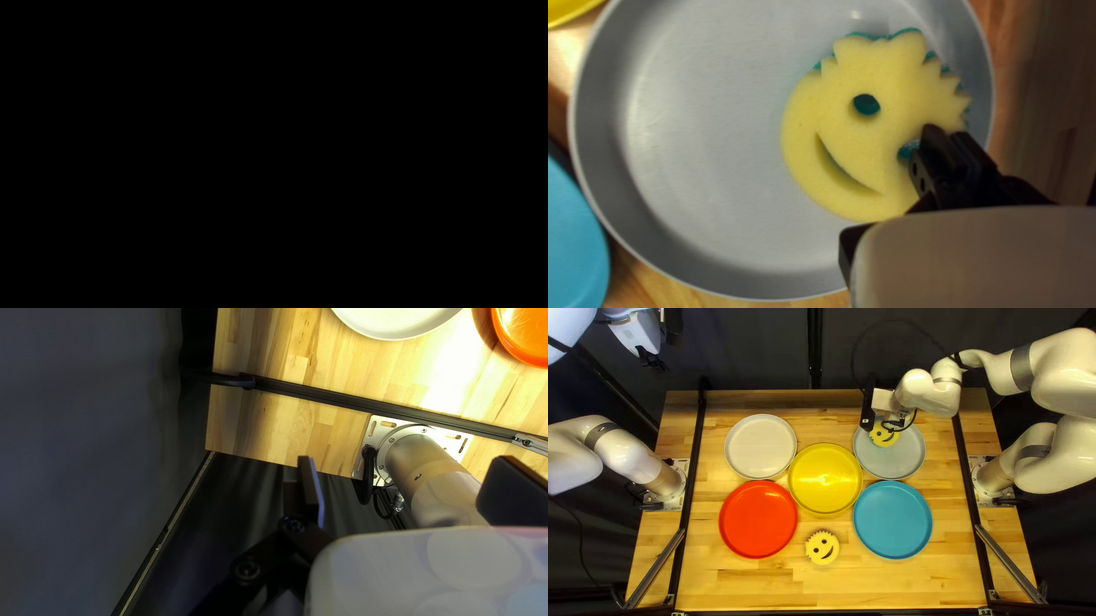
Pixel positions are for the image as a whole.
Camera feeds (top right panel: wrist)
<question>Estimate the depth separation of the spot at pixel (x=753, y=239) relative to the spot at pixel (x=966, y=80). Use cm. Tell me briefly.</question>
<answer>Close to 4cm.</answer>
<question>How far is the yellow sponge at (x=844, y=125) from where the picture was taken, in cm? Tell me briefly.</question>
<answer>It's 15cm away.</answer>
<question>What's the as-the-crow-flies distance from the spot at pixel (x=817, y=169) to the yellow sponge at (x=844, y=125), in cm? Tell me briefly.</question>
<answer>Straight line: 3cm.</answer>
<question>What's the camera depth reading for the spot at pixel (x=846, y=182), in cm? Tell me briefly.</question>
<answer>17cm, roughly.</answer>
<question>From the camera's viewpoint, is the spot at pixel (x=1076, y=55) closer in than the spot at pixel (x=817, y=169)? Answer yes or no.</question>
<answer>No.</answer>
<question>How far is the spot at pixel (x=727, y=53) located from the spot at pixel (x=1076, y=55), in cm? Tell me briefly.</question>
<answer>24cm</answer>
<question>How much distance separates the camera from the spot at pixel (x=1066, y=84), in cm? Tell me briefly.</question>
<answer>22cm from the camera.</answer>
<question>what depth is the spot at pixel (x=727, y=53) at
Use cm. Tell me briefly.</question>
<answer>The depth is 17cm.</answer>
